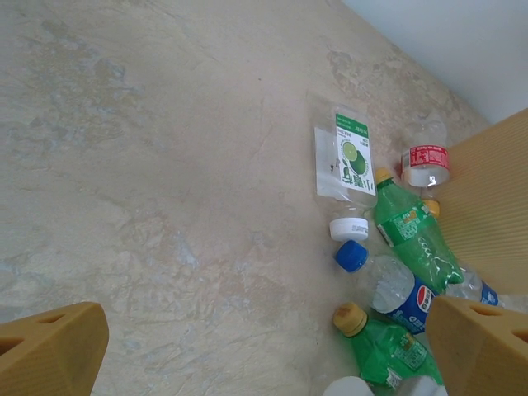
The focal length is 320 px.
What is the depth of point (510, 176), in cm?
37.1
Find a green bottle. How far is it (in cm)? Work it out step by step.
Location: (404, 220)
Edge pixels: (390, 245), (433, 217)
Size in pixels = √((433 − 390)² + (245 − 217)²) = 51 px
Actual size ≈ 5.9 cm
Distance = focal length × actual size ÷ size in pixels = 320 × 5.9 ÷ 51 = 37.0 cm
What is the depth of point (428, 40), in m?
0.59
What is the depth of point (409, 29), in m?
0.58
